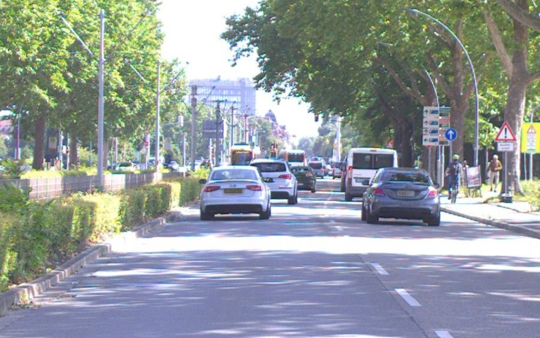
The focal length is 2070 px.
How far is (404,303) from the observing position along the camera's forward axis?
2225 centimetres

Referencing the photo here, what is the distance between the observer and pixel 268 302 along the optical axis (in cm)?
2269

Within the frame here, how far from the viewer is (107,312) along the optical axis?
21.3m

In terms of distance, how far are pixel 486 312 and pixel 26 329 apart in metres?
4.90

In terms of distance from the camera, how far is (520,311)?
21.3 meters

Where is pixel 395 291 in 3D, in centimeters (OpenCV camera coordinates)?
(150, 145, 2475)

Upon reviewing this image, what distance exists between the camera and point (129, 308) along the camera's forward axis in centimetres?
2199

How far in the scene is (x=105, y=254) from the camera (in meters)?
31.7

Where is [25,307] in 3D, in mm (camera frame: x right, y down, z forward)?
(-2557, 1437, 21661)

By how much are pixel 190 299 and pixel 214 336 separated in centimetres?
504

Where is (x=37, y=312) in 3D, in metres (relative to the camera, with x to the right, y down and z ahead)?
(-2.43, 1.50, 21.71)

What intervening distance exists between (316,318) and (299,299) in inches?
118

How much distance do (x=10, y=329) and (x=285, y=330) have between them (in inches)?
109

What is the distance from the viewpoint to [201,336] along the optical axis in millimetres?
18362

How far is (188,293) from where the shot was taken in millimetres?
24380

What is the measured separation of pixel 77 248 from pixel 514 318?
35.3 feet

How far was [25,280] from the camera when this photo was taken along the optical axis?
23709mm
